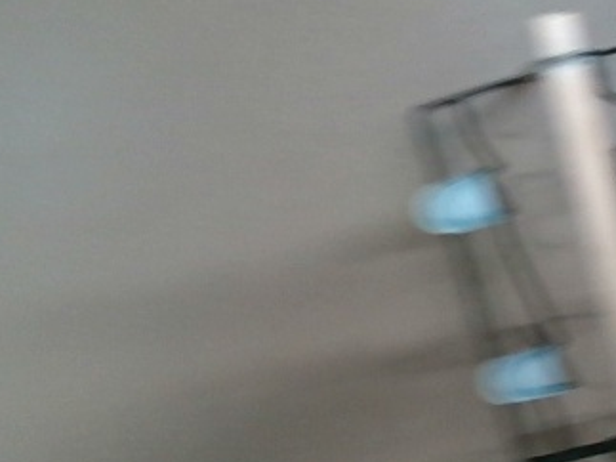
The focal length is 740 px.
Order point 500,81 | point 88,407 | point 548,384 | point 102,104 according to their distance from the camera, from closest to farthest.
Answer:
point 548,384 → point 500,81 → point 102,104 → point 88,407

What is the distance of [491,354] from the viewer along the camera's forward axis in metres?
0.435

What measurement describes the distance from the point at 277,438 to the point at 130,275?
13.6cm

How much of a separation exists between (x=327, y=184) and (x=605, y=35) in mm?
180

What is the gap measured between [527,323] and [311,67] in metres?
0.196

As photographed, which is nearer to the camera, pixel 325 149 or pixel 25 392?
pixel 325 149

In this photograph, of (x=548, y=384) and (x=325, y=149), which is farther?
(x=325, y=149)

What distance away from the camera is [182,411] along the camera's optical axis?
48.6 cm

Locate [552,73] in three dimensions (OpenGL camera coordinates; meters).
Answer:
(0.137, 0.089, -0.399)

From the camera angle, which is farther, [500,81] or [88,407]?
[88,407]

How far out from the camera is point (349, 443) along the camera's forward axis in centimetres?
46.6

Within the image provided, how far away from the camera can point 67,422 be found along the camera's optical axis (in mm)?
505

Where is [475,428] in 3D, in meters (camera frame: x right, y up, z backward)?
(0.103, -0.122, -0.446)

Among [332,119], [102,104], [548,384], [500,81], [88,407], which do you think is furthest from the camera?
[88,407]

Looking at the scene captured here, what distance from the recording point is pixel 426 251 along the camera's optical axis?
43.4 centimetres

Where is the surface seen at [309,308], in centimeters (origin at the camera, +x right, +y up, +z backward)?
(0.2, -4.7, -45.6)

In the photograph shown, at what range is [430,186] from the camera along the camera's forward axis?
42.6cm

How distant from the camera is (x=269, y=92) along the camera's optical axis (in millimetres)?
438

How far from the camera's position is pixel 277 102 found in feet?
1.437

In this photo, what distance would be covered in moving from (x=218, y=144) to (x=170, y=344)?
12.9cm

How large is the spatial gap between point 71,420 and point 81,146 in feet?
0.579

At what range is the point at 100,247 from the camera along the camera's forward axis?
1.569 ft

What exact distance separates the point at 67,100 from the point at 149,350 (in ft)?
0.522
